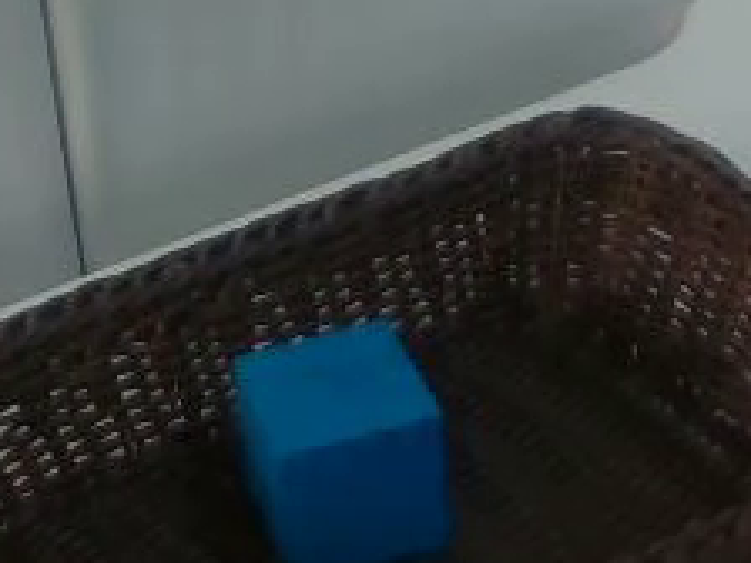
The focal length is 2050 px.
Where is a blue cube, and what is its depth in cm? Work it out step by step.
Position in the image: (343, 420)
Edge pixels: (250, 473), (439, 428)
Apparent size = √((439 - 250)² + (473 - 428)²) = 194 px
Real size ≈ 5.5 cm
Depth = focal length · real size / apparent size = 2050 · 5.5 / 194 = 58.1 cm
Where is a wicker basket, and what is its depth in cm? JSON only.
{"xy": [685, 387], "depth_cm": 65.4}
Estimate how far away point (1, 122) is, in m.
0.731
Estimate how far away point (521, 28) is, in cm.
82.3
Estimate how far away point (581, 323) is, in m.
0.684
